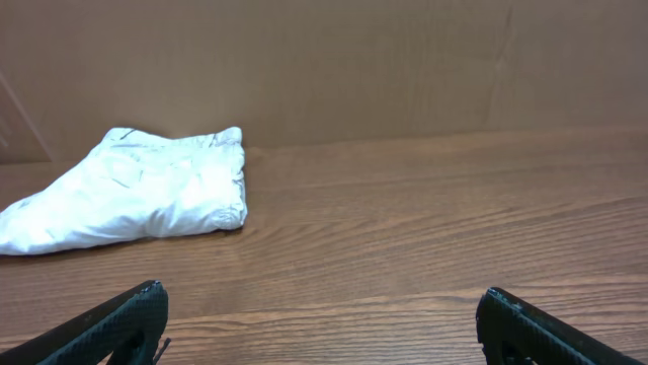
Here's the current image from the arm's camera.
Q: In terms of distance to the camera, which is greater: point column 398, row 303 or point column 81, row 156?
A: Point column 81, row 156
